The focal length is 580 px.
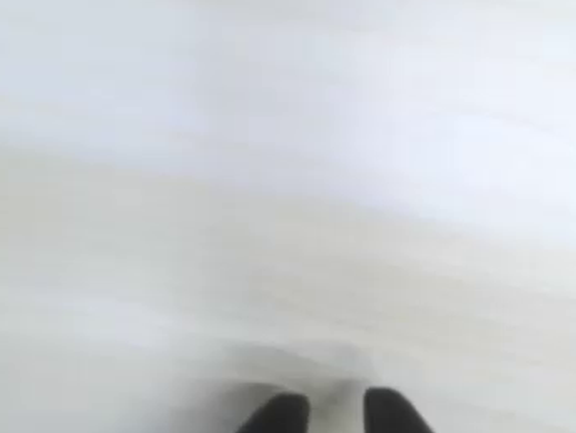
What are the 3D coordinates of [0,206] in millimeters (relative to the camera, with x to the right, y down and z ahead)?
(-62, -2, 122)

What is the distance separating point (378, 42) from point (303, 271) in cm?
5.2

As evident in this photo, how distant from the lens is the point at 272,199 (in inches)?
4.98

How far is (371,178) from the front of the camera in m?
0.128

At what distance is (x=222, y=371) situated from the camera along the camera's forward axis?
0.124 metres

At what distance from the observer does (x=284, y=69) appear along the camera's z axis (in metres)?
0.127

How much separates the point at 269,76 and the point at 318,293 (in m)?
0.049

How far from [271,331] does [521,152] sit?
0.068 metres

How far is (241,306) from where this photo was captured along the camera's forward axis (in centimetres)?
12.6

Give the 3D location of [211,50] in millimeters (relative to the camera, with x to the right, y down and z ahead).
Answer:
(-17, -36, 126)

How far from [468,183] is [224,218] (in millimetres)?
54

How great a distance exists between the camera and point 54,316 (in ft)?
0.403

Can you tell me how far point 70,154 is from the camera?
12.3cm

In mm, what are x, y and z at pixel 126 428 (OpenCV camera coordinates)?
(-35, 46, 123)

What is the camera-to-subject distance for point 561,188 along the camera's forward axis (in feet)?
0.432

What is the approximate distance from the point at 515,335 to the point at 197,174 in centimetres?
7.8

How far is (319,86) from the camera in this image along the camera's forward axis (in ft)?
0.418

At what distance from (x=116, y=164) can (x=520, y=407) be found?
0.104 m
